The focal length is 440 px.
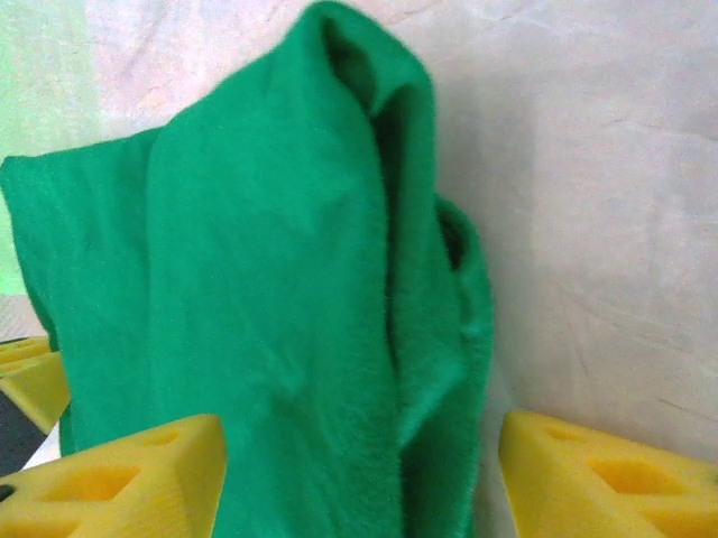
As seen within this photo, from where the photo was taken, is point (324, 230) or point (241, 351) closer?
point (324, 230)

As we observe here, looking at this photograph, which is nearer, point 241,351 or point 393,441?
point 393,441

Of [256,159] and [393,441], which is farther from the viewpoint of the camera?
[256,159]

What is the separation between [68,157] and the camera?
209 millimetres

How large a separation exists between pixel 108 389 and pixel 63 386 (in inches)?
1.40

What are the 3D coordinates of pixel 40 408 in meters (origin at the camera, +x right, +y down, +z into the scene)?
(-0.151, 0.067, 0.211)

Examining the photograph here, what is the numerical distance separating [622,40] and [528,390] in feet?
0.216

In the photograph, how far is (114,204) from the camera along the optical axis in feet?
0.612

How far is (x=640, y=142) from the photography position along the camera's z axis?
7.2 cm

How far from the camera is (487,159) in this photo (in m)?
0.089

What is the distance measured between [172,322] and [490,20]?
13.3 cm

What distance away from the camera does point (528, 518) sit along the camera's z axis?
0.079 m

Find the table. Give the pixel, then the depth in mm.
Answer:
(583, 168), 78 mm

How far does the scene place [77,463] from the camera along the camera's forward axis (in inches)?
2.76

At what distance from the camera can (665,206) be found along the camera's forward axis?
71mm

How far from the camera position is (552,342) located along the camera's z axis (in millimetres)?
86

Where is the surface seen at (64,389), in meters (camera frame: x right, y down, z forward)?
(-0.148, 0.061, 0.224)

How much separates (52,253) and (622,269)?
0.260 metres
